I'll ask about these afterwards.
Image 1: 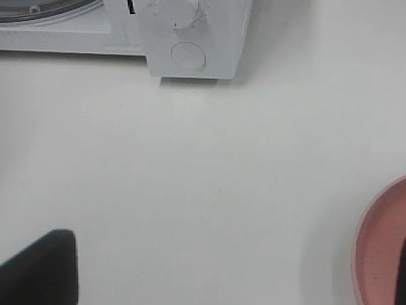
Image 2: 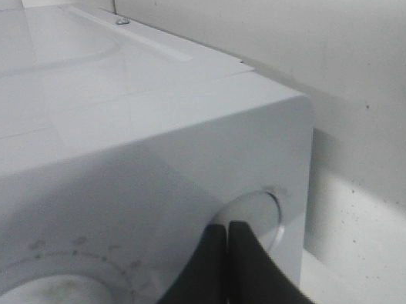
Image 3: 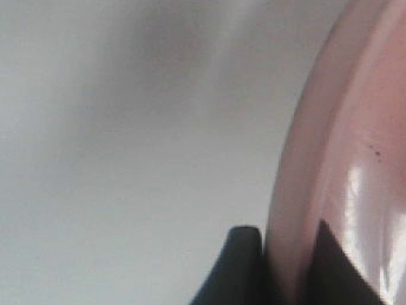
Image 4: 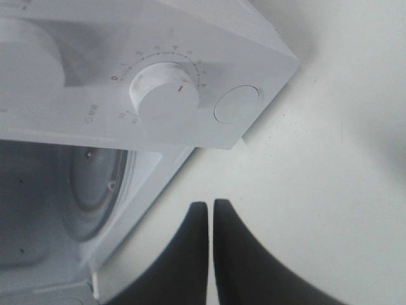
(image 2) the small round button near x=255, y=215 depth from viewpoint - 12.5 centimeters
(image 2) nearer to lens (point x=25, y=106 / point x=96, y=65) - point x=25, y=106
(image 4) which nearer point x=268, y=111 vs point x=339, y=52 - point x=339, y=52
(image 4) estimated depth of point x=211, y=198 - 30.2 centimeters
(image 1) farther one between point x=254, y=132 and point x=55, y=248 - point x=254, y=132
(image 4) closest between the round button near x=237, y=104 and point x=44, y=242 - the round button near x=237, y=104
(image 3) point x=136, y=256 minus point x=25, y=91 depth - 3.2 centimeters
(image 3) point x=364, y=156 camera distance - 12.0 centimeters
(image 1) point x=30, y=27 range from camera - 54.6 centimeters
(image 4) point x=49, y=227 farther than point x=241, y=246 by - 42.5 centimeters
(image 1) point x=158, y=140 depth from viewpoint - 49.9 centimeters
